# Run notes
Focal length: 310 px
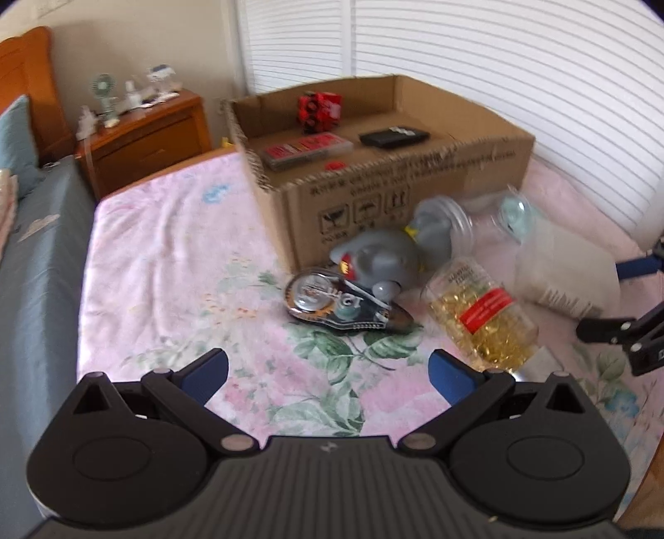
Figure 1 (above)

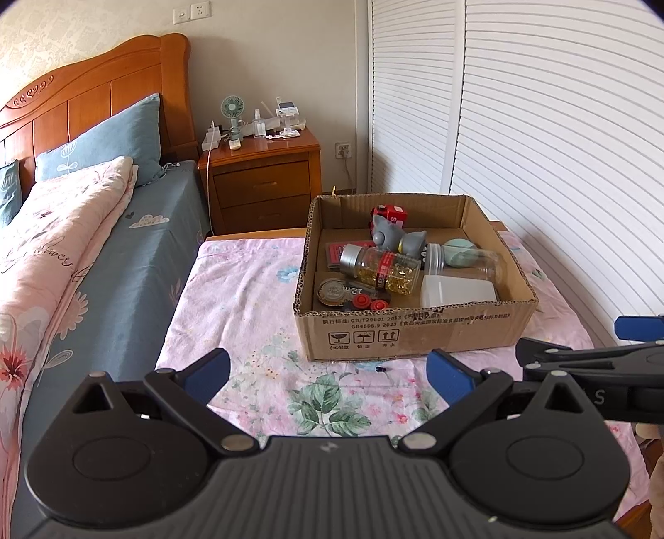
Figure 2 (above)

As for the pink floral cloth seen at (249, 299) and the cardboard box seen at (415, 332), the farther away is the pink floral cloth.
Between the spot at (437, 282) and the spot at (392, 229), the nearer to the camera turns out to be the spot at (437, 282).
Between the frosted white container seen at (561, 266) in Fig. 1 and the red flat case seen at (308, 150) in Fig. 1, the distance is 10 in.
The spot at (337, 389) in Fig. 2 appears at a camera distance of 12 in.
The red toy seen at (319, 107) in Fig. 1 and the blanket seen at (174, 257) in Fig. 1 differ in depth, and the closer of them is the blanket.
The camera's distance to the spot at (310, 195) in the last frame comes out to 49 in.
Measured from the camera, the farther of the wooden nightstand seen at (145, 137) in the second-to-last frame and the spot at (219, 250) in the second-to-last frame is the wooden nightstand seen at (145, 137) in the second-to-last frame.
